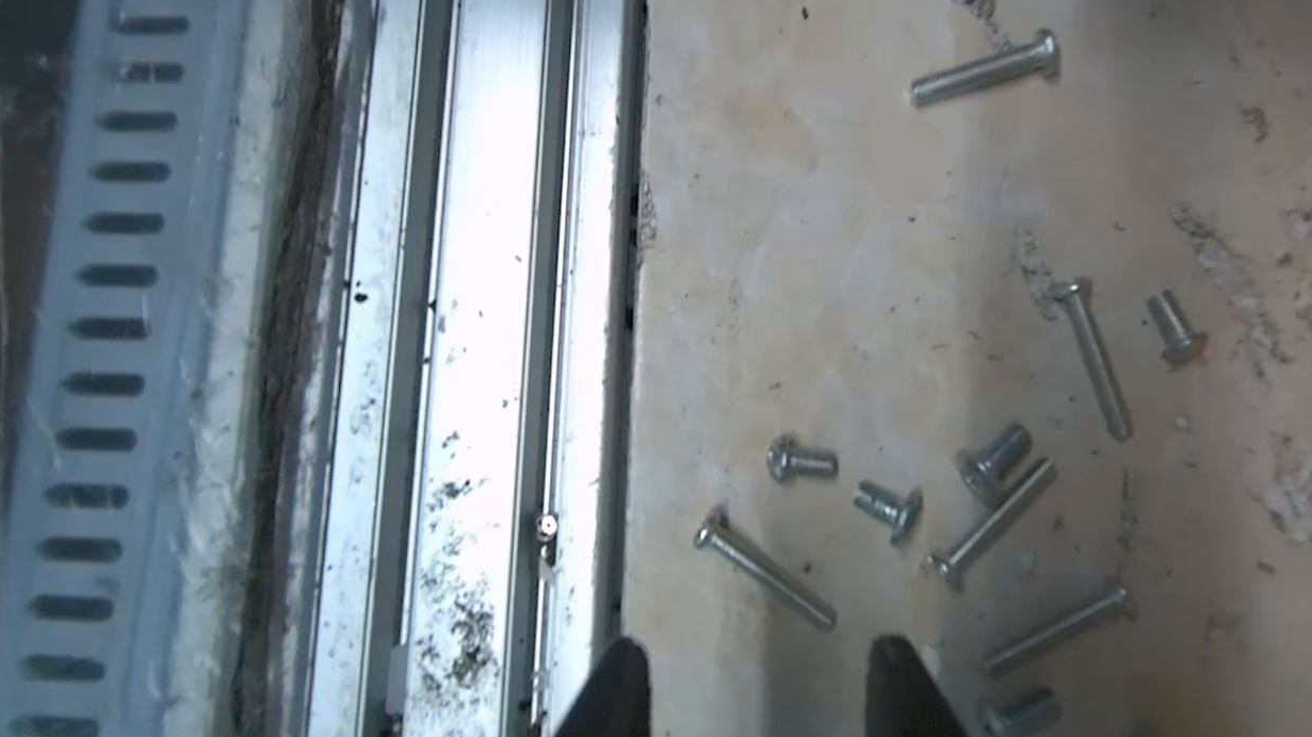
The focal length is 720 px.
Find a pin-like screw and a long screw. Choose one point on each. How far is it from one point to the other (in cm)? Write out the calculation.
Pin-like screw: at (794, 459), depth ≈ 15.4 cm
Long screw: at (951, 566), depth ≈ 15.1 cm
Difference in the image plane ≈ 3.8 cm
Depth difference = 15.4 − 15.1 = 0.3 cm
Total distance = √(difference in the image plane² + depth difference²) = √(3.8² + 0.3²) = 3.8 cm
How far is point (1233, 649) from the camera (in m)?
0.15
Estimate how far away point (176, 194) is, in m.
0.17
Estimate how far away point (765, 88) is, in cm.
16.9
